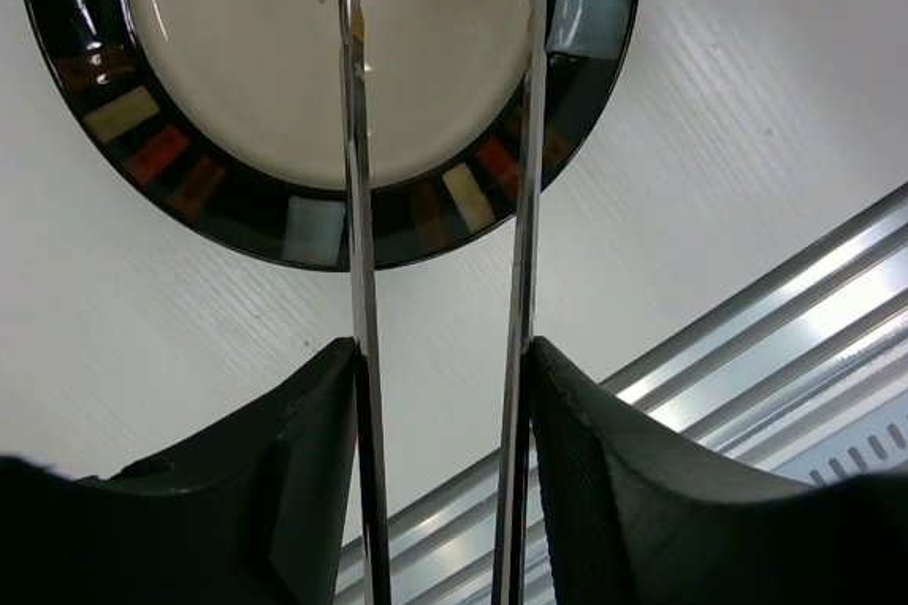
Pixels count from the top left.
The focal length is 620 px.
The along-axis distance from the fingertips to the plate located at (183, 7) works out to fifteen centimetres.
